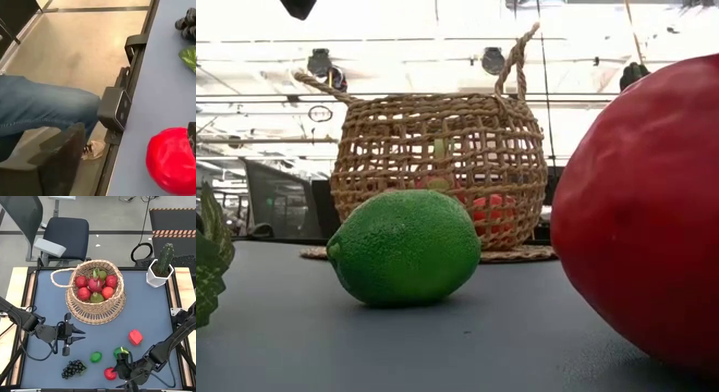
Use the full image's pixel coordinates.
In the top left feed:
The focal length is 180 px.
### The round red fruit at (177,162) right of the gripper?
Yes.

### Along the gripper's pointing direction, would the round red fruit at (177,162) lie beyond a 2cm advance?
Yes.

